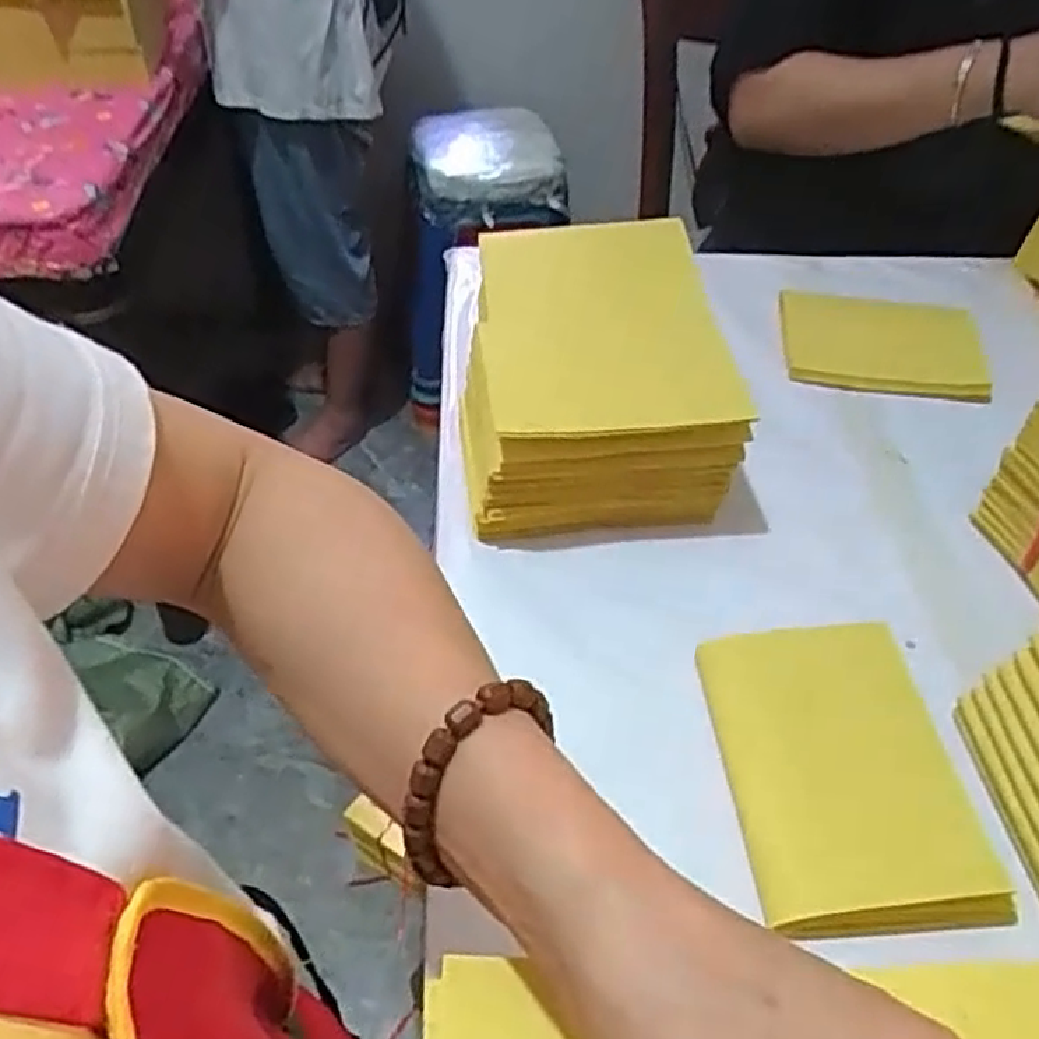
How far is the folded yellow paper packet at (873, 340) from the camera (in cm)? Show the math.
Edge pixels: (781, 337), (987, 356)
Real size: about 17.0 cm
Size in pixels = sqrt((987 - 781)^2 + (356 - 337)^2) = 207 px
Focal length: about 930 px
Distance from the camera = focal length * real size / size in pixels = 930 * 17.0 / 207 = 76.4 cm
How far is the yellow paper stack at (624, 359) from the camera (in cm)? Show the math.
Edge pixels: (606, 223), (606, 528)
Real size: about 21.2 cm
Size in pixels = 528 - 223 = 305 px
Distance from the camera = focal length * real size / size in pixels = 930 * 21.2 / 305 = 64.6 cm
